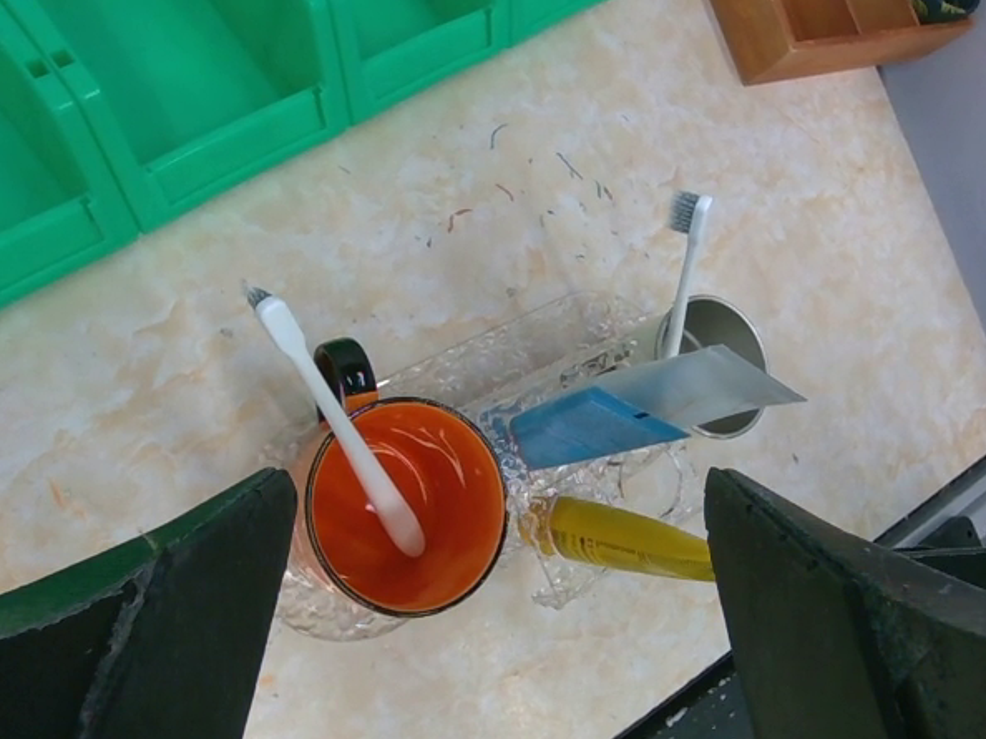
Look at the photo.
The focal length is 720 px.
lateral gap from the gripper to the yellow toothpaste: right: 4 centimeters
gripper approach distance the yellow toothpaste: 7 centimeters
